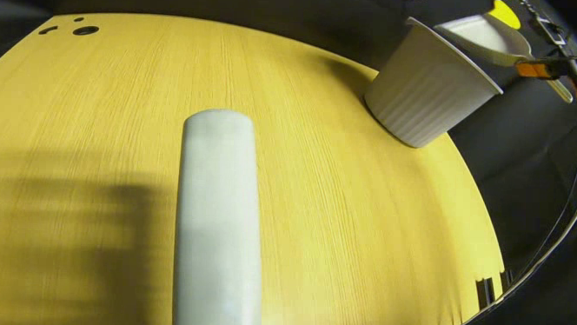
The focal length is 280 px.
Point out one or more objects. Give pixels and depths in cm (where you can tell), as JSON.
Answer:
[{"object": "bin", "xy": [427, 93], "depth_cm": 44.6}, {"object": "pale broom handle", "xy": [217, 244], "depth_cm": 9.7}, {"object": "dustpan", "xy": [485, 35]}, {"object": "yellow desktop", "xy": [341, 201], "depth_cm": 34.4}]

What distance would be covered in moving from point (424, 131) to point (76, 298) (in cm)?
59.0

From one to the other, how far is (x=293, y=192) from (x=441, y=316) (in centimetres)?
31.5

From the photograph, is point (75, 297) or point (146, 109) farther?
point (146, 109)

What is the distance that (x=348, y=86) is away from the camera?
1.915ft

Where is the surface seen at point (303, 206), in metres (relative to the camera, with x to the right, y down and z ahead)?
(0.018, 0.055, 0.308)

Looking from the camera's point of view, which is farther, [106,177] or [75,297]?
[106,177]

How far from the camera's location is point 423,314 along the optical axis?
11.76 inches

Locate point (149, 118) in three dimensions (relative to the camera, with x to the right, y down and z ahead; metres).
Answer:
(-0.157, -0.065, 0.295)

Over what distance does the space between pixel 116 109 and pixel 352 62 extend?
0.632 m

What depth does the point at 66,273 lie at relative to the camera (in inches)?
5.97

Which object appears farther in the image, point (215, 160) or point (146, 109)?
point (146, 109)

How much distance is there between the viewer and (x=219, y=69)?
0.423 metres

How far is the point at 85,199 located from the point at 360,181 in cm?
33.9

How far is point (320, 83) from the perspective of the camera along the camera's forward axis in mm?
529

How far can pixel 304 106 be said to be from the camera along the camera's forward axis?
445 millimetres

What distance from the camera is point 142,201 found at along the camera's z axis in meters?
0.225

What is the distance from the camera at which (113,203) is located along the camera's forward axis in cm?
21.0
